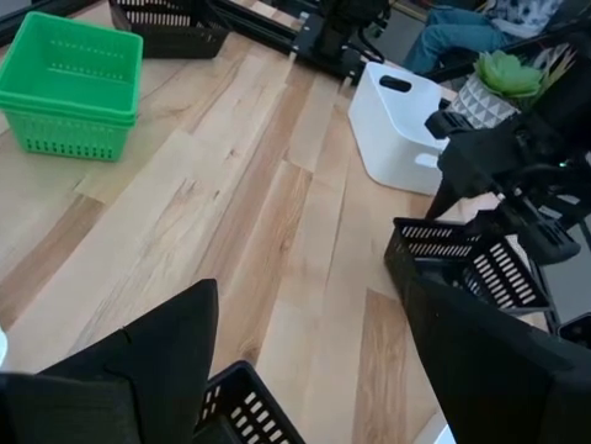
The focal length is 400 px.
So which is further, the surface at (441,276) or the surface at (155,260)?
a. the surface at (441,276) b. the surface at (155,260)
a
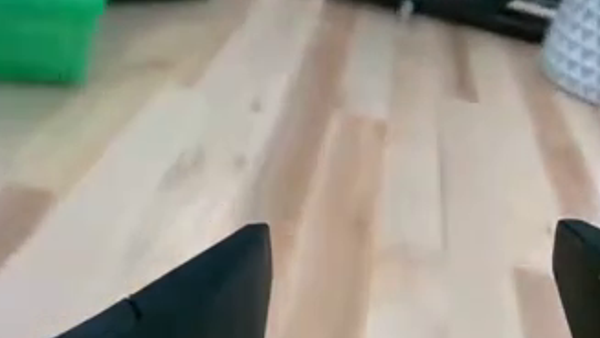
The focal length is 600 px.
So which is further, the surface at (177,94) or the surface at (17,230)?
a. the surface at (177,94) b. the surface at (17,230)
a
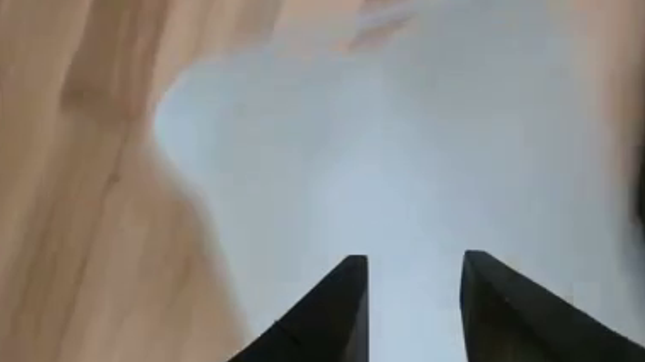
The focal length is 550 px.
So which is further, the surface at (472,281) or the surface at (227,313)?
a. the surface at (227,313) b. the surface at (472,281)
a
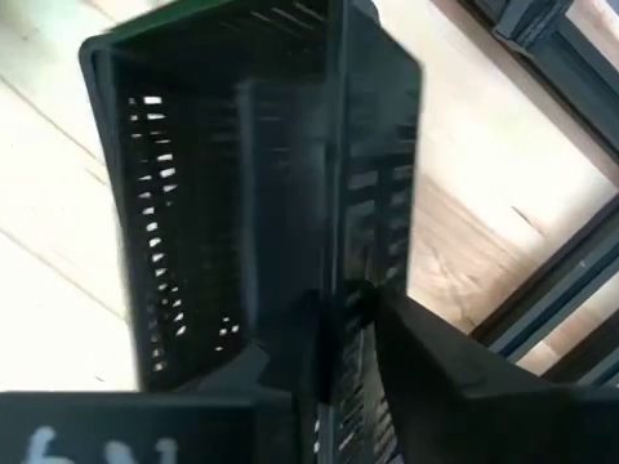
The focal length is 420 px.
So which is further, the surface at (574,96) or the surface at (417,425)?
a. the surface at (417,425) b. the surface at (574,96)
b
